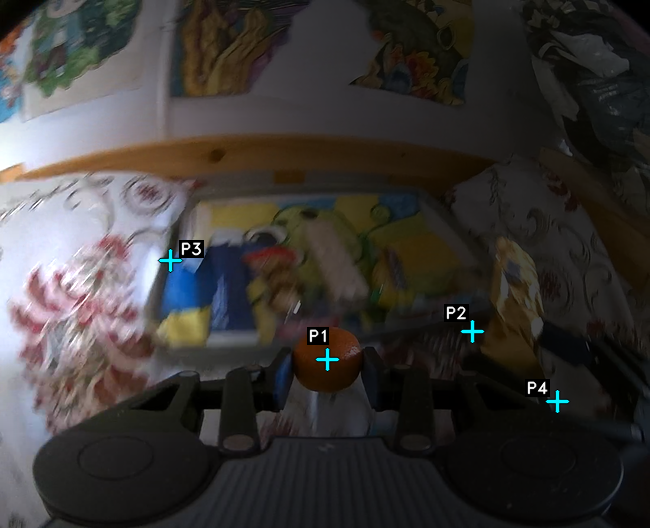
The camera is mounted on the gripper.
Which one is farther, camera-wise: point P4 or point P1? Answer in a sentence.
Of the two, point P4 and point P1, the farther is point P4.
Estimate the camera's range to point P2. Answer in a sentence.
Seen from the camera, point P2 lies at a depth of 11.4 in.
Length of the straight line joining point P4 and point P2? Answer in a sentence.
Point P4 and point P2 sit about 5.5 in from each other.
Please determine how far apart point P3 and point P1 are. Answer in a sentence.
distance from point P3 to point P1 is roughly 9.2 in
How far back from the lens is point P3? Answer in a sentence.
Relative to the camera, point P3 sits at a depth of 11.2 in.
